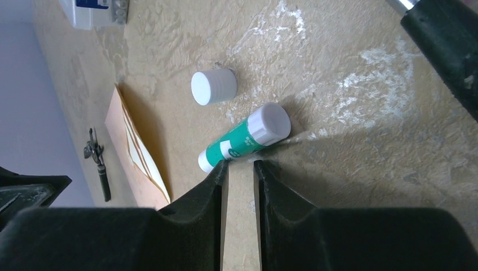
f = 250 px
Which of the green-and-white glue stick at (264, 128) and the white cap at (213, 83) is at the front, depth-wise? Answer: The green-and-white glue stick.
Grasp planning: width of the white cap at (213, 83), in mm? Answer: 18 millimeters.
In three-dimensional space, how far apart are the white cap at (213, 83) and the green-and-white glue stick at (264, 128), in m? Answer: 0.043 meters.
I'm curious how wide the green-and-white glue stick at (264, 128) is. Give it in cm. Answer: 1.7 centimeters.
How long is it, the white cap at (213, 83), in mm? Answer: 27 millimeters.
